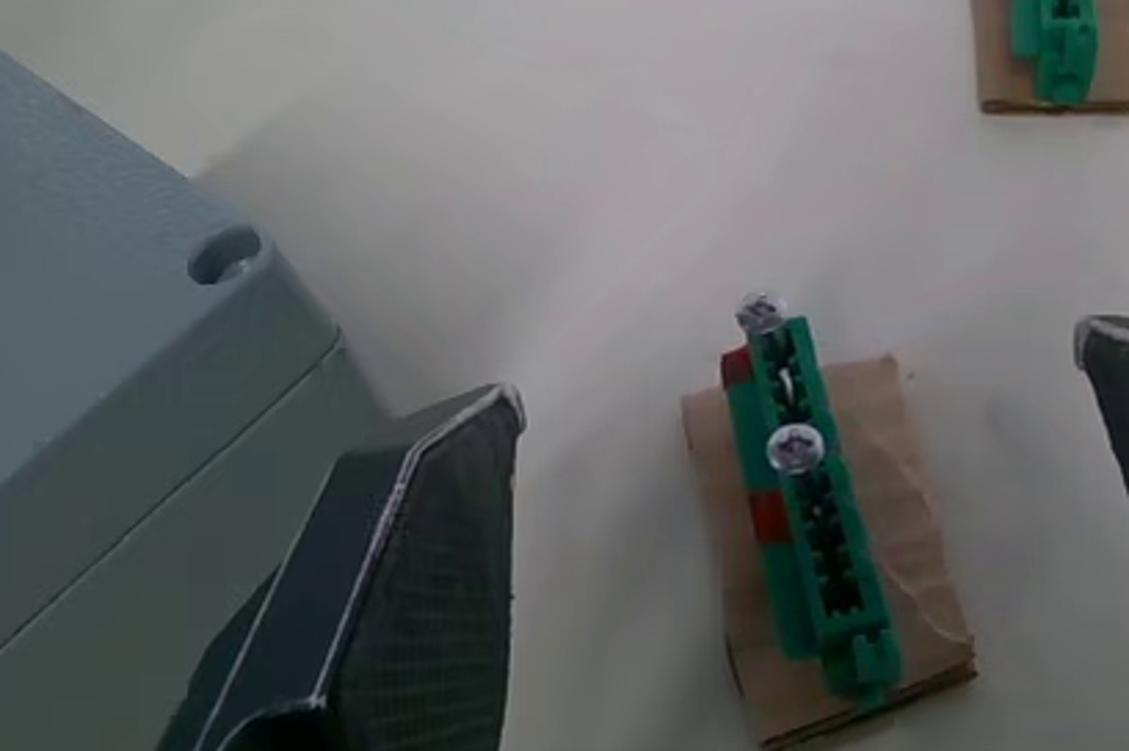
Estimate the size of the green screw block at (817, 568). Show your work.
Physical span: about 4.4 cm
Opposite edges: (752, 338), (856, 702)
Span in the image = sqrt((856 - 752)^2 + (702 - 338)^2) = 379 px
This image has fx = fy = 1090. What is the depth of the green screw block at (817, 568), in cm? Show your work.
Distance from the camera = focal length * physical span / span in the image = 1090 * 4.4 / 379 = 12.7 cm
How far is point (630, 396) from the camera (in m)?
0.15
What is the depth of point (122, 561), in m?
0.10
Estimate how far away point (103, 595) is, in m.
0.10
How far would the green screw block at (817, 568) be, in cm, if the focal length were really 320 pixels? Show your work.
Distance from the camera = focal length * physical span / span in the image = 320 * 4.4 / 379 = 3.7 cm
